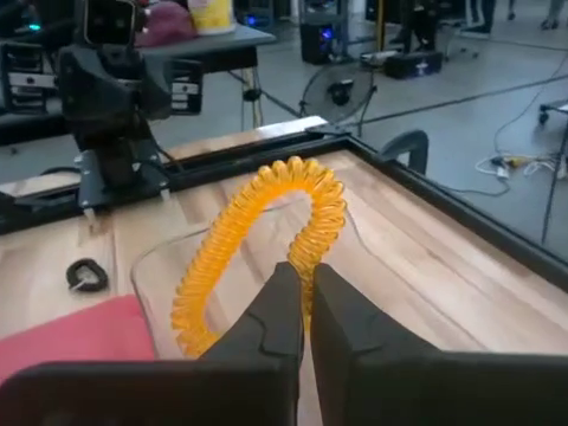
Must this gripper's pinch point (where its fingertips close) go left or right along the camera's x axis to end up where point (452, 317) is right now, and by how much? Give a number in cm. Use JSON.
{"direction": "right", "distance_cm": 14.4}

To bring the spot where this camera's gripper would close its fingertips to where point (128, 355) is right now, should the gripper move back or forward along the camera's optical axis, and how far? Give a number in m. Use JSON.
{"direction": "forward", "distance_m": 0.184}

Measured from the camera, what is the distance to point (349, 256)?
42.1 centimetres

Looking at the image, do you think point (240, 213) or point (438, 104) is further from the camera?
point (438, 104)

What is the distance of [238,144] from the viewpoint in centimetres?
67.3

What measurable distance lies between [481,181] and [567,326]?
2084 mm

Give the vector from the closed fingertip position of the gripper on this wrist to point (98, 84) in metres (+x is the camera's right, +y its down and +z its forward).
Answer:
(-0.159, -0.126, 0.199)

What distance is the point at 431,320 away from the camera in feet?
1.120

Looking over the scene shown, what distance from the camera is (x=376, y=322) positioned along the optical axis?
0.070 m

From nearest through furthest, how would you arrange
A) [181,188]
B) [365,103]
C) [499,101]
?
[181,188], [365,103], [499,101]

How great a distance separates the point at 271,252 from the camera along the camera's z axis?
0.431m

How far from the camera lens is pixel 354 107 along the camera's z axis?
9.332 feet

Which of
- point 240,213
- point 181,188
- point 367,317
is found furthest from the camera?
point 181,188

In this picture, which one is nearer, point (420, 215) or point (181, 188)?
point (420, 215)

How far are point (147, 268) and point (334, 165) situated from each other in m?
0.331

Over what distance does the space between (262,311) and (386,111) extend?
3.401 meters

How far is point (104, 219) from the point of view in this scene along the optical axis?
1.676ft

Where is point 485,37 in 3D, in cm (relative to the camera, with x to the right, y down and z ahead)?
(279.2, -243.9, 540.0)

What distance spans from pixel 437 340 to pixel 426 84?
398.5 cm

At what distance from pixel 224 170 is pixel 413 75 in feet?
13.244

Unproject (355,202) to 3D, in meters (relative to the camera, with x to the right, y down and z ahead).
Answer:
(0.094, -0.013, 0.513)

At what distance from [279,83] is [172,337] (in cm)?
395.2

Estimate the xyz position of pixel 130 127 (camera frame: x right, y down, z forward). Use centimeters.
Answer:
(-20.3, -11.3, 49.3)

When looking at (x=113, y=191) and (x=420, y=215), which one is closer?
(x=420, y=215)

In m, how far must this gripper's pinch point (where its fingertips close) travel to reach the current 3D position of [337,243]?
0.336

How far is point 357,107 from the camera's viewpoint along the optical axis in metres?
2.860

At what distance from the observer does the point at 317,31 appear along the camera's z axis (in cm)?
448.0
